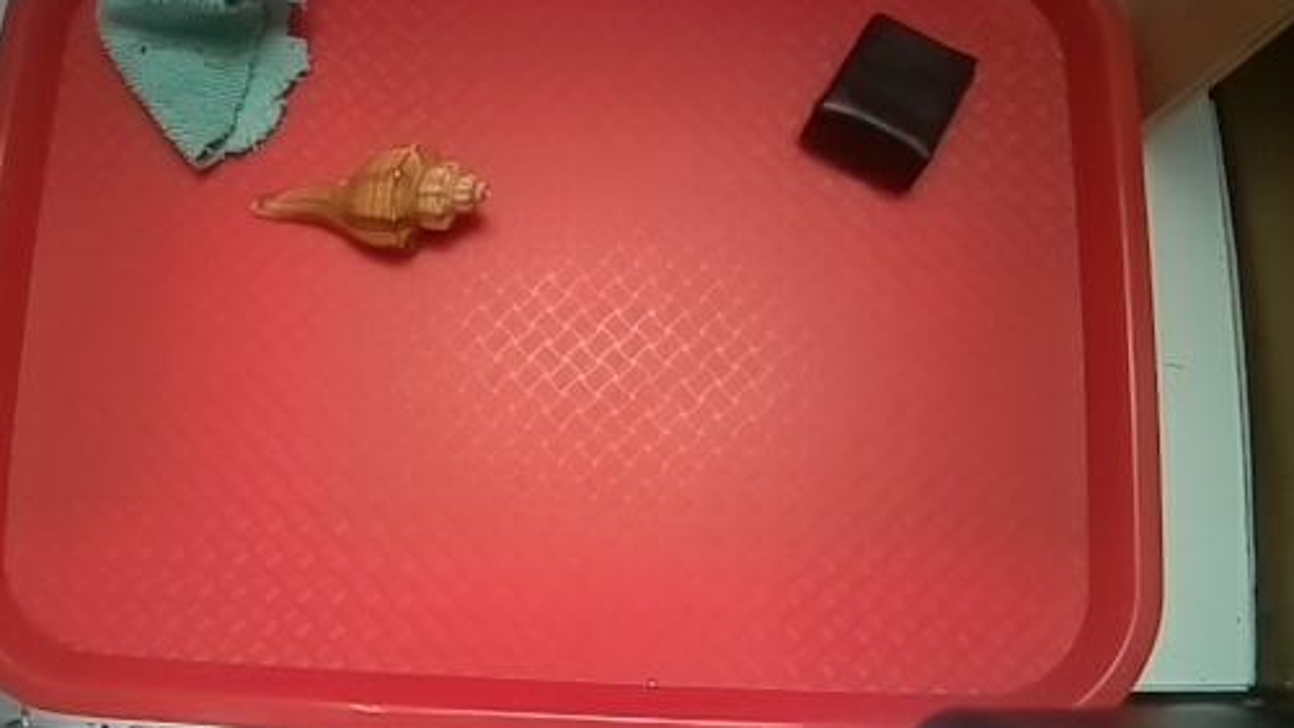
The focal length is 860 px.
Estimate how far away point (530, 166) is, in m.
0.310
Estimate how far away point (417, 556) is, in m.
0.299
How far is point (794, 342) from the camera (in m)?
0.304
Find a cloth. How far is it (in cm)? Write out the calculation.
Pixel: (205, 27)
Opposite edges: (102, 43), (296, 37)
Apparent span = √((296 - 102)² + (43 - 37)²) = 194 px
Actual span ≈ 7.3 cm
Distance from the camera = focal length × actual span / apparent span = 860 × 7.3 / 194 = 32.4 cm
